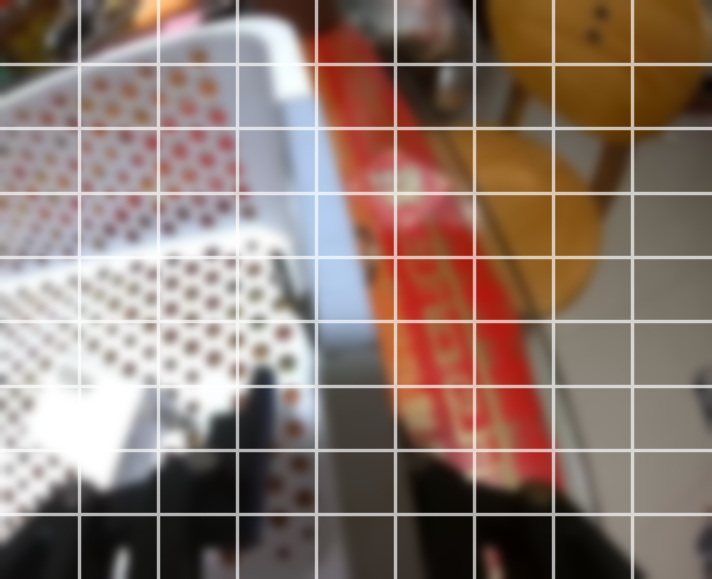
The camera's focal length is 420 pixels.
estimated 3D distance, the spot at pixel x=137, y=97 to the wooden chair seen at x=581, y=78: 74.4cm
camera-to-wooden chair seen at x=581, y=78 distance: 60.5cm
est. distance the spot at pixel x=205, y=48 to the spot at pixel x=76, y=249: 15.0cm
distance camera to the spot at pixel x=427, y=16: 57.5cm
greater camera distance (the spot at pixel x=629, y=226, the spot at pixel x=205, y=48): the spot at pixel x=629, y=226
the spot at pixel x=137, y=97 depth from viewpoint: 15.1cm
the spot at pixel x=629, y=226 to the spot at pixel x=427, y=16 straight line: 104.0cm
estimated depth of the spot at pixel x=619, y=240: 115.4cm
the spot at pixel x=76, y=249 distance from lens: 20.9cm
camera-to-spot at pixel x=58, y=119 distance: 14.6cm
